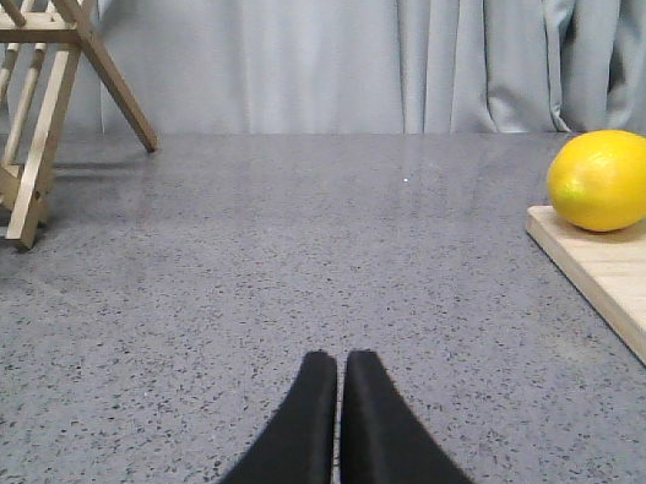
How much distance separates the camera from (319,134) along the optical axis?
0.76m

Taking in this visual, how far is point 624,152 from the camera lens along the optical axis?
36.4 cm

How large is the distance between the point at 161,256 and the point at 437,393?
222 mm

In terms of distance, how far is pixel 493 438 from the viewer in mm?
244

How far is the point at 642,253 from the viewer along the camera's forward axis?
14.26 inches

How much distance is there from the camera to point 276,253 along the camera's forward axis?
417 millimetres

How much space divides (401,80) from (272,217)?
34.1 centimetres

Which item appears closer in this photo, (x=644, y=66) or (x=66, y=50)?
(x=66, y=50)

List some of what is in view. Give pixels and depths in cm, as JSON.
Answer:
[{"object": "wooden rack", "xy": [54, 103], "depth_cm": 46.1}, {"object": "lemon", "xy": [607, 179], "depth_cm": 35.9}]

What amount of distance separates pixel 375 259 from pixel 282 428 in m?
0.32

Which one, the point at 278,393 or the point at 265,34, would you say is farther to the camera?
the point at 265,34

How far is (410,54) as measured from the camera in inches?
28.56

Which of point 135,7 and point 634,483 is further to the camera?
point 135,7

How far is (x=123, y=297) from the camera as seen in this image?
36.1 centimetres

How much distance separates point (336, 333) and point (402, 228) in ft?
0.52

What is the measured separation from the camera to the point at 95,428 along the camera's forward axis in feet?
0.84

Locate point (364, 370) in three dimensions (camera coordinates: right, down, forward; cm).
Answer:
(0.7, 2.2, 10.4)

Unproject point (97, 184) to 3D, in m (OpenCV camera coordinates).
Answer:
(-0.209, -0.054, 0.568)
